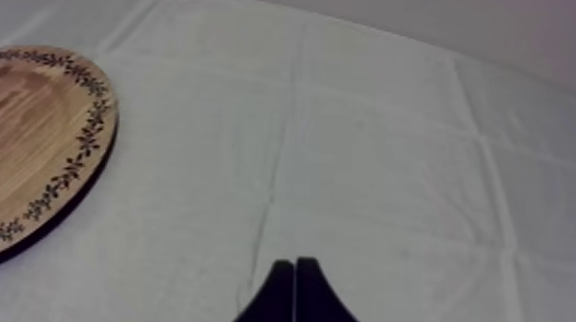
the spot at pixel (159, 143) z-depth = 0.368 m.
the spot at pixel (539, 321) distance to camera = 0.296 m.
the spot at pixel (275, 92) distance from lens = 0.451 m.
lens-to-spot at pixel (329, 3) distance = 0.597 m.
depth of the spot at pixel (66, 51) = 0.425 m.
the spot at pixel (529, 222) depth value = 0.381 m.
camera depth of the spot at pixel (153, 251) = 0.289 m.
